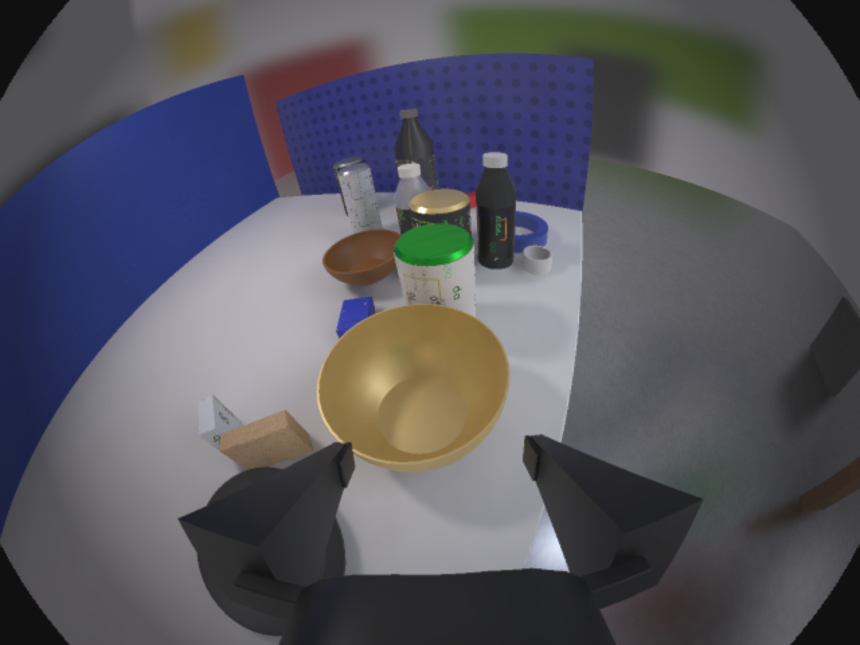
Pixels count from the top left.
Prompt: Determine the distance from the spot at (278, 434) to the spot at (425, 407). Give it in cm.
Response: approx. 13.0 centimeters

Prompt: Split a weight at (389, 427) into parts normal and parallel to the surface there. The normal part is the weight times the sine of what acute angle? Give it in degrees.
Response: approx. 89°

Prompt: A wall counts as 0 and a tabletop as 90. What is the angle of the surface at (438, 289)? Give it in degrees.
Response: approx. 0°

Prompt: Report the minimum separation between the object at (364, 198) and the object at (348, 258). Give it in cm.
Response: approx. 4.2 centimeters

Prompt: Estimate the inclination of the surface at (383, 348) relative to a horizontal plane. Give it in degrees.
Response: approx. 65°

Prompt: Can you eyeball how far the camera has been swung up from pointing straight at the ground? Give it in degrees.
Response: approx. 46°

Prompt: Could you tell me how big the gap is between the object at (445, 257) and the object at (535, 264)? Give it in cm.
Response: approx. 11.2 centimeters

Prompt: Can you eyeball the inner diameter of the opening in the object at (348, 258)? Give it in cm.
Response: approx. 11.0 centimeters

